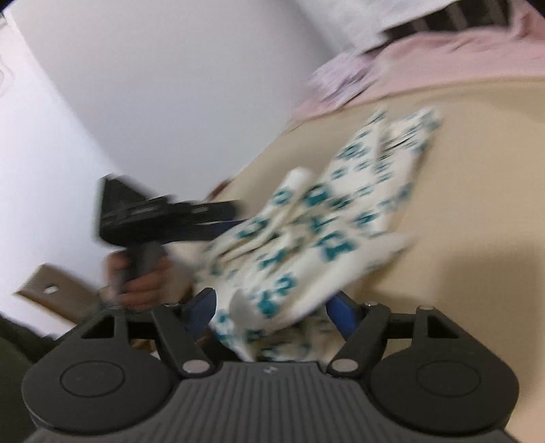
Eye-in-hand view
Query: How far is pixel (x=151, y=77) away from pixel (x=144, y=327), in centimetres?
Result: 61.4 centimetres.
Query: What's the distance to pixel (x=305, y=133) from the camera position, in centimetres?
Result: 59.1 centimetres.
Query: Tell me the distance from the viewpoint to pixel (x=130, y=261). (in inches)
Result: 9.7 inches.
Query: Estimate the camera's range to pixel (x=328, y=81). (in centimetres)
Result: 56.2 centimetres.
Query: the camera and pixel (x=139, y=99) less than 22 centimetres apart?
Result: No.
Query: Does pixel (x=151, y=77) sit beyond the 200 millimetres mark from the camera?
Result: Yes.
